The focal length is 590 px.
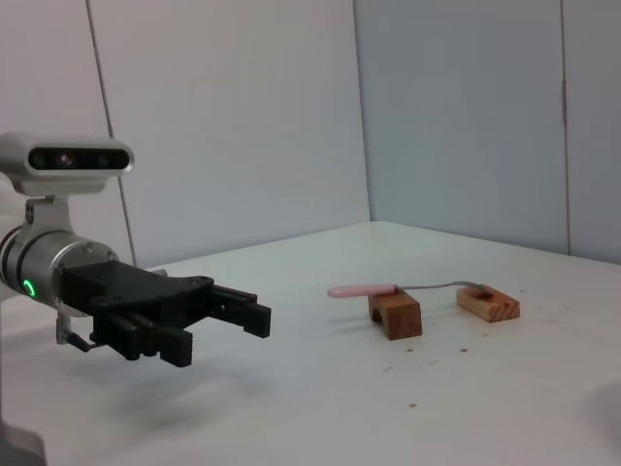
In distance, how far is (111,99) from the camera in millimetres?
838

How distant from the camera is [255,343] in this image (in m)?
0.524

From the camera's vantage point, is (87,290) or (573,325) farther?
(573,325)

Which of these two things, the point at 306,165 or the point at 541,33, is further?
the point at 306,165

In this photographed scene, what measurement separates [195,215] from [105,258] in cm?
48.4

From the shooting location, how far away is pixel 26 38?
0.785m

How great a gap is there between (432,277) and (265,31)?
0.483m

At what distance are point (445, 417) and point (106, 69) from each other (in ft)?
2.258

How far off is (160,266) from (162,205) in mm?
92

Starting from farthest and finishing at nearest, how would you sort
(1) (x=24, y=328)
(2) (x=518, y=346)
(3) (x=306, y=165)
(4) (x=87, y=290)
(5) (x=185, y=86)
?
1. (3) (x=306, y=165)
2. (5) (x=185, y=86)
3. (1) (x=24, y=328)
4. (2) (x=518, y=346)
5. (4) (x=87, y=290)

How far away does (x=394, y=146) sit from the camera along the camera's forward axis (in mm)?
945

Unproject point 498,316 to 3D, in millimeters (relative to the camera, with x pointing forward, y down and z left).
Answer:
(511, 71, -157)

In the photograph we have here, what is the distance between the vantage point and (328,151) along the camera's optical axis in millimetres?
987

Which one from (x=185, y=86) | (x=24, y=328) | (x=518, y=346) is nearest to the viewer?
(x=518, y=346)

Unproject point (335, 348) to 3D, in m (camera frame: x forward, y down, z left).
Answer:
(0.494, 0.096, -0.015)

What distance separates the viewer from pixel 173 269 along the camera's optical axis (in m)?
0.847

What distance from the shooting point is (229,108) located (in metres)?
0.907

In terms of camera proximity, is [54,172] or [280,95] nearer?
[54,172]

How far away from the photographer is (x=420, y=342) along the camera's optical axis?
1.596 ft

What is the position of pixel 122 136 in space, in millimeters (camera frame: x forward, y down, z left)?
(852, -141, 280)

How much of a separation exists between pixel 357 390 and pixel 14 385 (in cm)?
28.7

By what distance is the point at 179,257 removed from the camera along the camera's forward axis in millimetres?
910

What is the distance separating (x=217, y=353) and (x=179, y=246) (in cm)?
42.7
